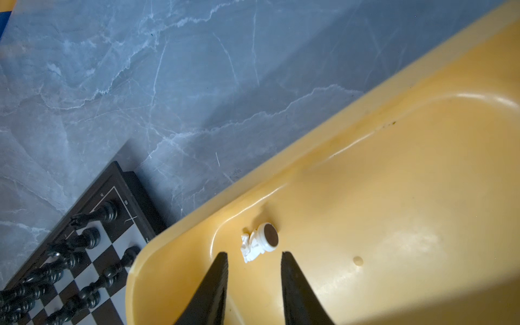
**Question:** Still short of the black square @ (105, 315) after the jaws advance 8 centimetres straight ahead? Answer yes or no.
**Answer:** No

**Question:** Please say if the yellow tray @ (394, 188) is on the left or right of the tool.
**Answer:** Right

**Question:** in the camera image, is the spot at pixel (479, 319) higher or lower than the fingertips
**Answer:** Lower

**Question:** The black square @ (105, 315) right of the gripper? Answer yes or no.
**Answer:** No

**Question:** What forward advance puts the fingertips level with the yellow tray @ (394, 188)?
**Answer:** 29 millimetres

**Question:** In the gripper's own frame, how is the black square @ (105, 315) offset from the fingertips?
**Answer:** Left by 141 millimetres / down by 118 millimetres / forward by 32 millimetres

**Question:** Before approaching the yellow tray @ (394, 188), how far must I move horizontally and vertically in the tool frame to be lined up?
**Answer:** Right by 88 millimetres / up by 21 millimetres

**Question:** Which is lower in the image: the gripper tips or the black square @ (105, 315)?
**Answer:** The black square @ (105, 315)

